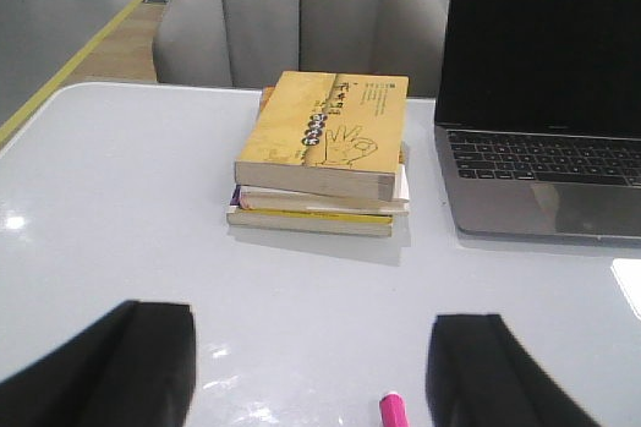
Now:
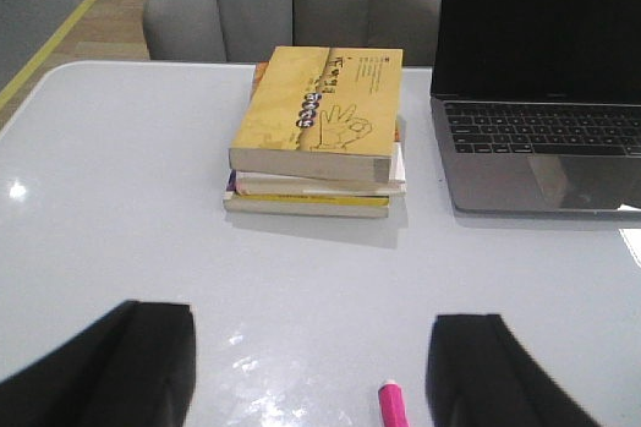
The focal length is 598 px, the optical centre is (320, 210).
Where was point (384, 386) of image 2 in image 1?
[386, 396]
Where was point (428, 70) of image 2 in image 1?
[432, 101]
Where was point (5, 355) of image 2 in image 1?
[0, 356]
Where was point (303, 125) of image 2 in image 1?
[309, 143]
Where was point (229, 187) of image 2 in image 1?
[233, 202]
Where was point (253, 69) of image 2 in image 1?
[260, 93]
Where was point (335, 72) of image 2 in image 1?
[341, 96]
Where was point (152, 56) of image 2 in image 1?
[160, 81]
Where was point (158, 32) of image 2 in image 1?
[167, 59]
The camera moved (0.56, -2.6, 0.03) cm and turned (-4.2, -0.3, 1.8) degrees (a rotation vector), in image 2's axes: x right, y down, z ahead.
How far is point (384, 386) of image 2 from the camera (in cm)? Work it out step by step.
Same point in image 1: (386, 396)
Lens distortion: small
Without the rotation = (386, 396) rotated by (4.2, 0.3, -1.8) degrees = (393, 347)
Disparity in y = 347 − 386 = -39 px
Pixels from centre = 347 − 210 = 137 px
Depth = (focal length × move down − pixels from centre × move ahead) / disparity = (598 × (-2.6) − 137 × 0.03) / (-39) = (-1554.8 − 4.11) / (-39) = -1558.91 / (-39) = 40.0 cm
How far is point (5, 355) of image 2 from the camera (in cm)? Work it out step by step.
Same point in image 1: (0, 356)
Lens distortion: small
Without the rotation = (0, 356) rotated by (4.2, 0.3, -1.8) degrees = (13, 320)
Disparity in y = 320 − 355 = -35 px
Pixels from centre = 320 − 210 = 110 px
Depth = (focal length × move down − pixels from centre × move ahead) / disparity = (598 × (-2.6) − 110 × 0.03) / (-35) = (-1554.8 − 3.3) / (-35) = -1558.1 / (-35) = 44.5 cm
